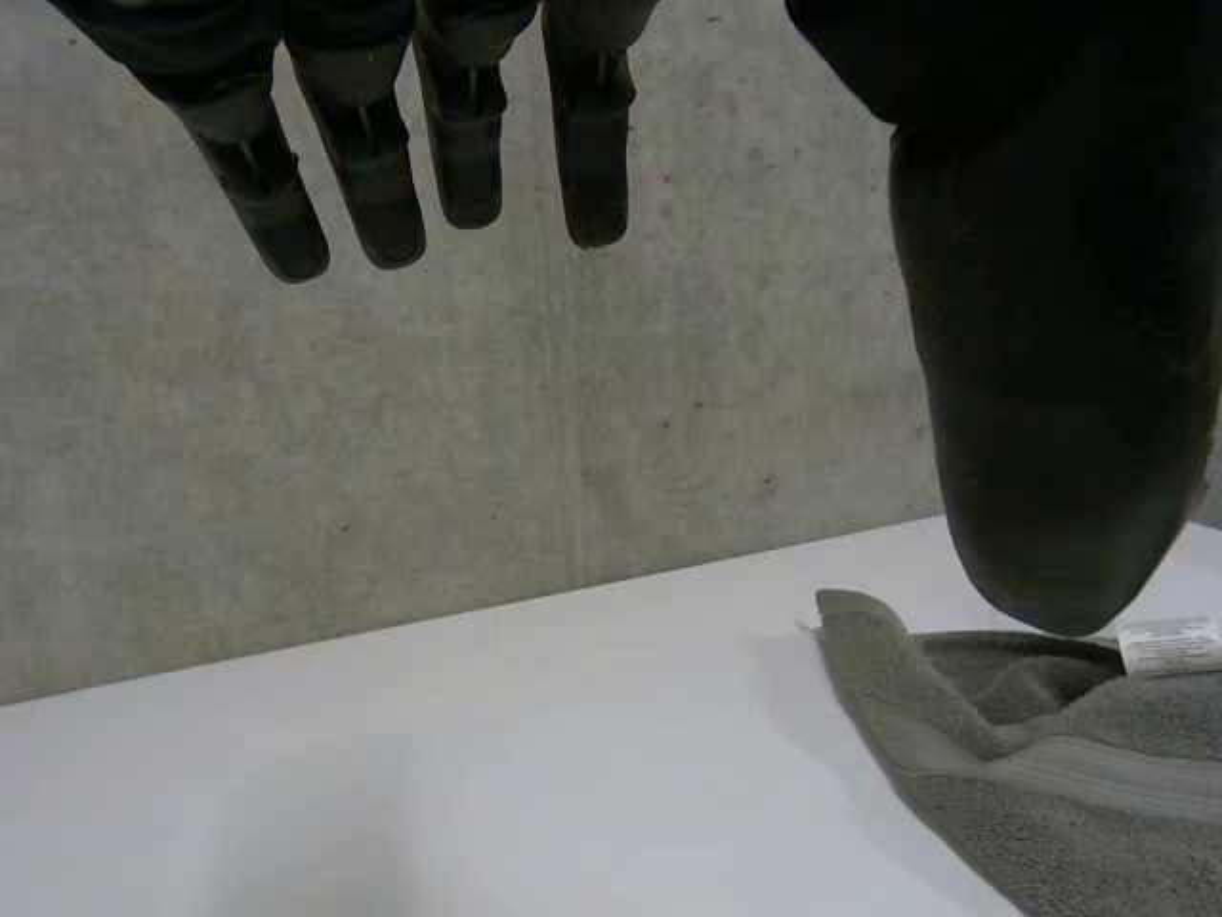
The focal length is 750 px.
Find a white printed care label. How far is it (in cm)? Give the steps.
Pixel: (1173, 644)
Edges: (1168, 620), (1173, 673)
Size in the image = √((1173 - 1168)² + (673 - 620)²) = 53 px
Actual size ≈ 2.8 cm
Depth = focal length × actual size / size in the image = 750 × 2.8 / 53 = 39.6 cm
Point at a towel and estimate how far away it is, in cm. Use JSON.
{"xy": [1066, 772], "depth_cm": 37.4}
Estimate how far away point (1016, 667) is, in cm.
48.2
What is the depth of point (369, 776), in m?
0.478
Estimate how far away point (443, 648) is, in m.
0.641
